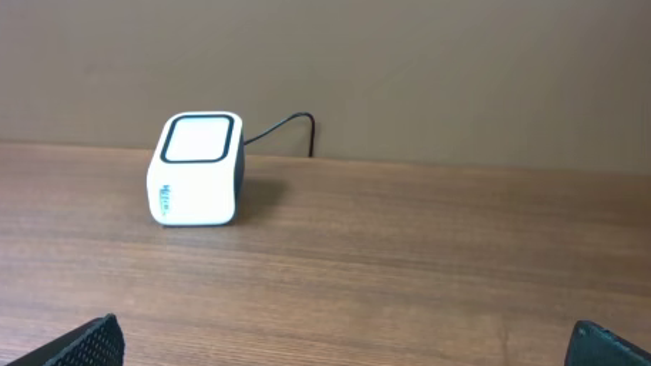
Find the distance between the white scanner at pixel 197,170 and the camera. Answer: I'd estimate 18.7 in.
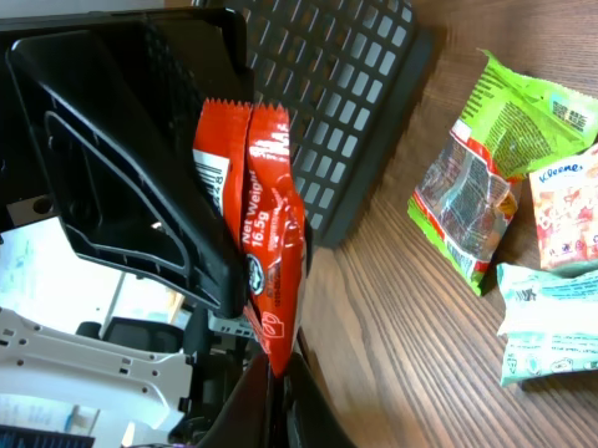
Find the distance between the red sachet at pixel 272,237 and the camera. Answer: I'd estimate 3.0 in.
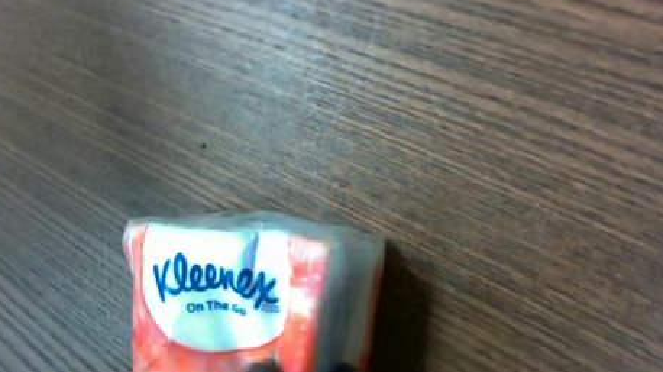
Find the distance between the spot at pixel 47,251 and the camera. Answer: I'd estimate 5.8 in.
